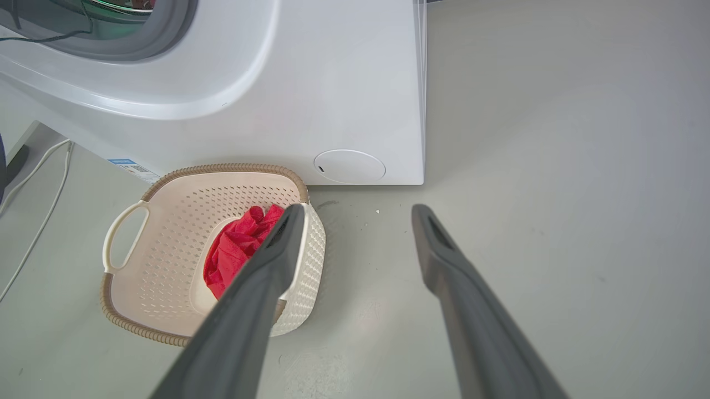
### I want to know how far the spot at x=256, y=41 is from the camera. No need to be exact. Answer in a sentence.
I'd estimate 263 millimeters.

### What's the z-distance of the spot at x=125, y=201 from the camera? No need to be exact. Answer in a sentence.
It's 666 millimeters away.

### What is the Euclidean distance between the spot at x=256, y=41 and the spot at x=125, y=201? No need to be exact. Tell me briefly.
Roughly 651 millimeters.

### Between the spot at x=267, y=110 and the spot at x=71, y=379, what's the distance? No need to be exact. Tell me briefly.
Looks like 670 millimeters.

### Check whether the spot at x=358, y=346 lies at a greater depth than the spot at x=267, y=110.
Yep

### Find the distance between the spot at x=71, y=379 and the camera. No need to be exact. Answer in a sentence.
It's roughly 490 millimeters from the lens.

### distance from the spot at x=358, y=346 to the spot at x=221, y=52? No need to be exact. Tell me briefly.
About 421 millimeters.

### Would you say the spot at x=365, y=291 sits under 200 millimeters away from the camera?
Nope

